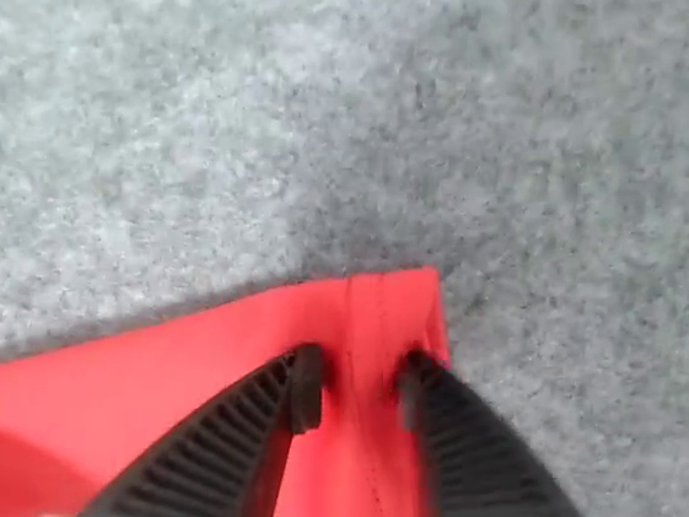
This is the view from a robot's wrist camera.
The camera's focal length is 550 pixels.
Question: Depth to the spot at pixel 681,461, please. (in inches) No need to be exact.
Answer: 5 in

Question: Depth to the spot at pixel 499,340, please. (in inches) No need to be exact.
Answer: 5 in

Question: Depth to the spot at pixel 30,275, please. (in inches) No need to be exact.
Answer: 5 in

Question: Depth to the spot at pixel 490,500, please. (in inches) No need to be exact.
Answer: 3 in

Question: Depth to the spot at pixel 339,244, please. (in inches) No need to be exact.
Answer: 5 in

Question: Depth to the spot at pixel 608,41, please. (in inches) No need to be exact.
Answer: 4 in

